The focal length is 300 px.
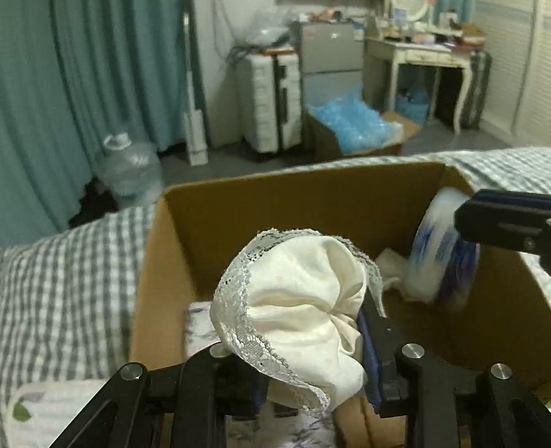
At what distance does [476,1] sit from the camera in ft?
5.12

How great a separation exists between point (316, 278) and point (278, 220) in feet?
0.42

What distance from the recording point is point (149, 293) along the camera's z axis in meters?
0.14

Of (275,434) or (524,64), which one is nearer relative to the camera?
(275,434)

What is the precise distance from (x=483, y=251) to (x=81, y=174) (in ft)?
6.51

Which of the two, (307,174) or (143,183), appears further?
(143,183)

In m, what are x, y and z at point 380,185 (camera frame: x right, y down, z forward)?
(0.077, -0.028, 0.207)

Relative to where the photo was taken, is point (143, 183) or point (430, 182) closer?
point (430, 182)

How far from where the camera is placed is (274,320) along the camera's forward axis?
0.08 metres

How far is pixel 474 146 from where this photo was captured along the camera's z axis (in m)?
1.79

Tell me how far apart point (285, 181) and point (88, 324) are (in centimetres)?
23.2

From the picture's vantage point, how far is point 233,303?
0.08m

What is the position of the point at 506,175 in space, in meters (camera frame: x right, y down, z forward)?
(0.361, -0.077, 0.363)

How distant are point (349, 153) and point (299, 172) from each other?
1229 millimetres

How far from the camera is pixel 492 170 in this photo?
378 millimetres

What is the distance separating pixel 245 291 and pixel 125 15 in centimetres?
200.4

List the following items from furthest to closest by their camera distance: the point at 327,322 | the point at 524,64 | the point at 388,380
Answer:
the point at 524,64
the point at 327,322
the point at 388,380

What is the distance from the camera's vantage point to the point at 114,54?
1.43 m

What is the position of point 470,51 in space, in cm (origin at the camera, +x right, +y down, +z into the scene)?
(135.4, -125.0, 152.5)

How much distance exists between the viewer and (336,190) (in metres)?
0.20

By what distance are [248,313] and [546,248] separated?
98mm

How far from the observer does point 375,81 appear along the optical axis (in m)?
1.77

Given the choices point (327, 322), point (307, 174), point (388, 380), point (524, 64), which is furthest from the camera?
point (524, 64)
